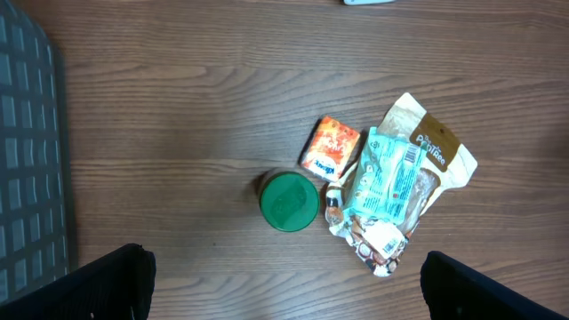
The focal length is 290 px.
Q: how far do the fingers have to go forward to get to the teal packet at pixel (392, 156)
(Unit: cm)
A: 26.6 cm
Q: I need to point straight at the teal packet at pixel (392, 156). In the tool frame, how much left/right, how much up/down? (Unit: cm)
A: 13.8 cm right / 8.7 cm down
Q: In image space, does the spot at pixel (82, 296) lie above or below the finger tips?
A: below
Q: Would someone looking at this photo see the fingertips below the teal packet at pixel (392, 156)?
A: yes
